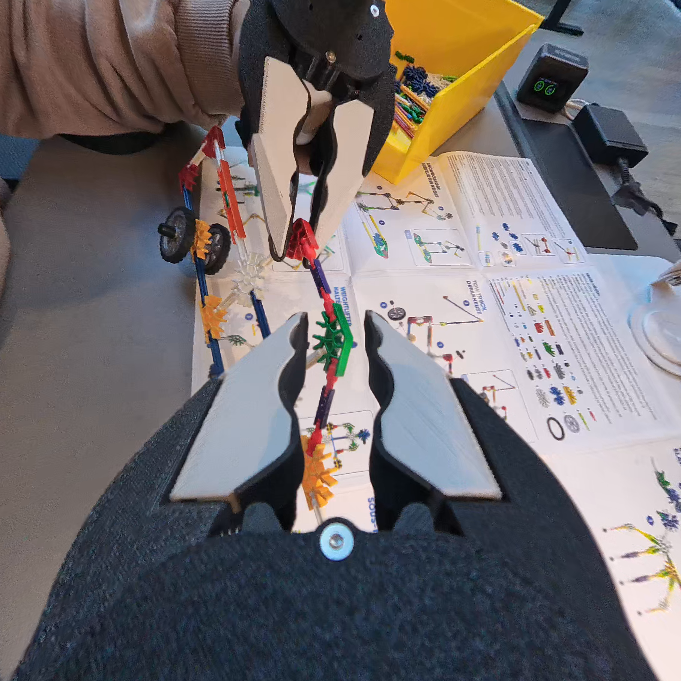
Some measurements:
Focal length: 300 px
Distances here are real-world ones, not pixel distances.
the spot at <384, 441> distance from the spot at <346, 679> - 42 millimetres
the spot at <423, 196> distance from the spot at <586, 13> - 4206 millimetres
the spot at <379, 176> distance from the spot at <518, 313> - 227 millimetres
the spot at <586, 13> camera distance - 2756 millimetres
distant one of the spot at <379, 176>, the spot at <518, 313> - the spot at <379, 176>
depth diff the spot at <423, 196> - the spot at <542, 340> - 65 millimetres
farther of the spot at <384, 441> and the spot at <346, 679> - the spot at <384, 441>
